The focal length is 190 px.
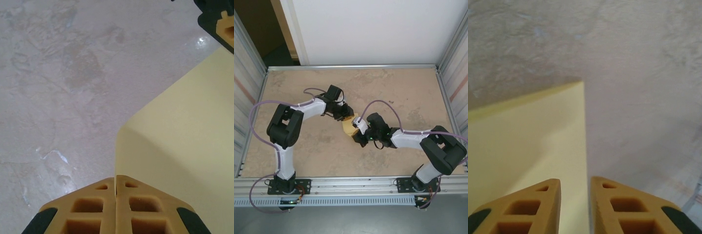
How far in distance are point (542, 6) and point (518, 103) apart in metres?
0.05

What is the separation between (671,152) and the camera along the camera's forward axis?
1.009 feet

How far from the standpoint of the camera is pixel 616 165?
196 mm

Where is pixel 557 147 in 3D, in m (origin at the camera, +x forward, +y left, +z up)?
(0.130, 0.019, -0.021)

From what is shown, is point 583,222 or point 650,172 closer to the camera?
point 583,222

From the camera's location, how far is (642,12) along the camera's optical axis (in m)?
0.14

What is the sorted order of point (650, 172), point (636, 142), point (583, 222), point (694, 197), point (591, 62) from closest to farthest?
point (591, 62) → point (583, 222) → point (636, 142) → point (650, 172) → point (694, 197)

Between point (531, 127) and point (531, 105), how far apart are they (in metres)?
0.02

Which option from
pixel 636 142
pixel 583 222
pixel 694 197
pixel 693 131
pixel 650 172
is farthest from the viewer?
pixel 694 197

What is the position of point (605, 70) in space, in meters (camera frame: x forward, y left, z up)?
(0.136, -0.014, 0.033)

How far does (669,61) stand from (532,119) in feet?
0.52

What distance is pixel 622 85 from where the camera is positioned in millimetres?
156

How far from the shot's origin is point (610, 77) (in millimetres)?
143

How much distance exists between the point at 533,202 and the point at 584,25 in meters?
0.10

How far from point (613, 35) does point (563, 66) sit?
0.04 meters

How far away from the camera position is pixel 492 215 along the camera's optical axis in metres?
0.06

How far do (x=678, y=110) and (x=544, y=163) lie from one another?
209mm

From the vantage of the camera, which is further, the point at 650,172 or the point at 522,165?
the point at 650,172

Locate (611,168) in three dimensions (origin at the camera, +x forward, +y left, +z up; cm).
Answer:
(19.1, -2.6, -5.0)

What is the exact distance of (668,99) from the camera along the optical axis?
0.754 feet

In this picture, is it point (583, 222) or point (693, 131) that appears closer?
point (583, 222)

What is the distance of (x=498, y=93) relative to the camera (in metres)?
0.09

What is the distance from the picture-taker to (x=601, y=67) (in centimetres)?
13.2
